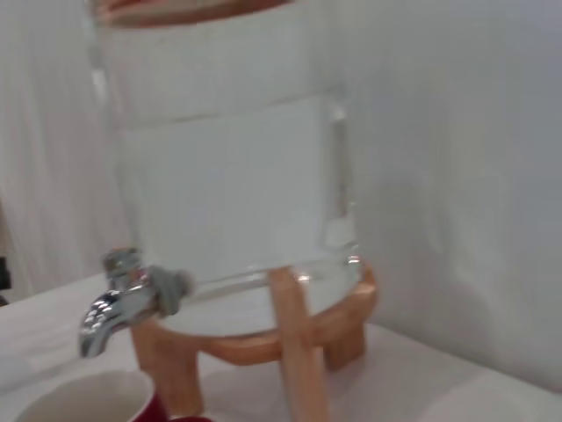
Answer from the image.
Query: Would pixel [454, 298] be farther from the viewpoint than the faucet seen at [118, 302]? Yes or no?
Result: Yes.
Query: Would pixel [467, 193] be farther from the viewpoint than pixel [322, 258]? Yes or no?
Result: Yes.
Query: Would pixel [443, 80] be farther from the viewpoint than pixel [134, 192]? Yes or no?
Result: Yes.
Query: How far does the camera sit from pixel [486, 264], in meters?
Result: 0.409 m.
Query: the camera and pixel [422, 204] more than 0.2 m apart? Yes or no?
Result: Yes.
